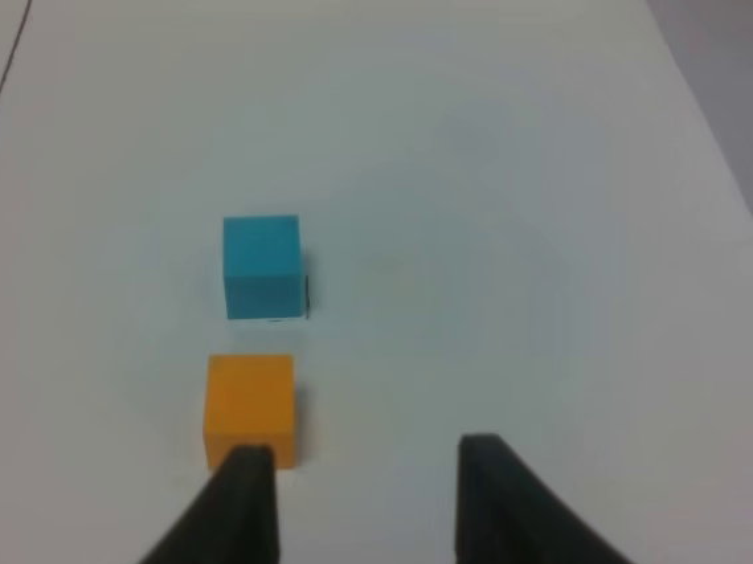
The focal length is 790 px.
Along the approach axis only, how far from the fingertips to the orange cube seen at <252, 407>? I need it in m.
0.207m.
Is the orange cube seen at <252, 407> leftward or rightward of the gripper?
Left.
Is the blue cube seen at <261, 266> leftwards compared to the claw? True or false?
True.
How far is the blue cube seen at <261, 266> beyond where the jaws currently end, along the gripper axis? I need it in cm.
27.6cm.
